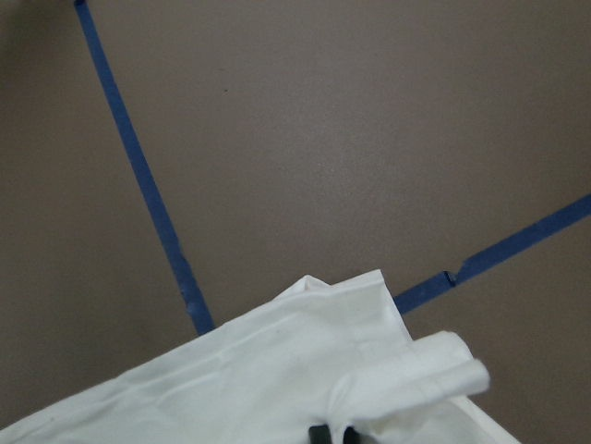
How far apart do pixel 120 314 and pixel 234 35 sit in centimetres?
21.9

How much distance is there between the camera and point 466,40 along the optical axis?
0.976 ft

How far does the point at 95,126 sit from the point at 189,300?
152 millimetres

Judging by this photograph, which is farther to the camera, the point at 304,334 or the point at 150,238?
the point at 150,238

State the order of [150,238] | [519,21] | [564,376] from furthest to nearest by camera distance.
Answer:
[519,21] > [150,238] > [564,376]

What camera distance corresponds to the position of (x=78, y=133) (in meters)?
0.299

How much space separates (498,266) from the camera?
0.224 metres

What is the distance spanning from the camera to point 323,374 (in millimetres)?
201

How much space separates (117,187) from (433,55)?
0.230 m

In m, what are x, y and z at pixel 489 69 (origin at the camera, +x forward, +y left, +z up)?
(0.284, -0.129, 0.100)

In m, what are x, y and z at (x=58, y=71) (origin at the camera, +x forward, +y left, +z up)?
(0.330, 0.185, 0.115)

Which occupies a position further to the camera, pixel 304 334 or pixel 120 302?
pixel 120 302

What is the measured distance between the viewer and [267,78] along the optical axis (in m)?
0.303

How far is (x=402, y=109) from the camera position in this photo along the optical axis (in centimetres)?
27.8

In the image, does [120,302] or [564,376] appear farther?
[120,302]

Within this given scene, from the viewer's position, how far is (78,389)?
0.720ft

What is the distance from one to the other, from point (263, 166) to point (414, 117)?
10.1 centimetres

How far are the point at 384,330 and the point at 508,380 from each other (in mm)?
60

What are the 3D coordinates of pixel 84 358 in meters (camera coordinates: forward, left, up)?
(0.227, 0.113, -0.073)

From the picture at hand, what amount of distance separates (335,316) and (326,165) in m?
0.097

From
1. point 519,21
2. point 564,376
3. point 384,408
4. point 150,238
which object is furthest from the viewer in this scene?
point 519,21

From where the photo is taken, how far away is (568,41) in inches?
11.30

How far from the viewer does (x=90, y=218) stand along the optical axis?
0.266 metres
